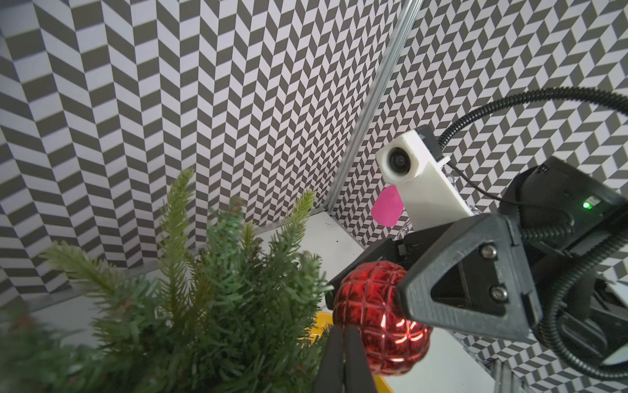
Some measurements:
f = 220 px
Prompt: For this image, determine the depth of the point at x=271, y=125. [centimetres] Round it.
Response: 50 centimetres

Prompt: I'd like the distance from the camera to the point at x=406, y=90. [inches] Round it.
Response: 24 inches

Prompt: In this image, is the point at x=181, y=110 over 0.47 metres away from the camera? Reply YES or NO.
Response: NO

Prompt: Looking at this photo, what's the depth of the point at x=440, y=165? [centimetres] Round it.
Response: 17 centimetres

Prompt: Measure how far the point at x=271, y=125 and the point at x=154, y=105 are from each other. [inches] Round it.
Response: 9 inches

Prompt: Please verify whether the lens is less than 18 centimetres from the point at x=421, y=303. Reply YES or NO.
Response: YES

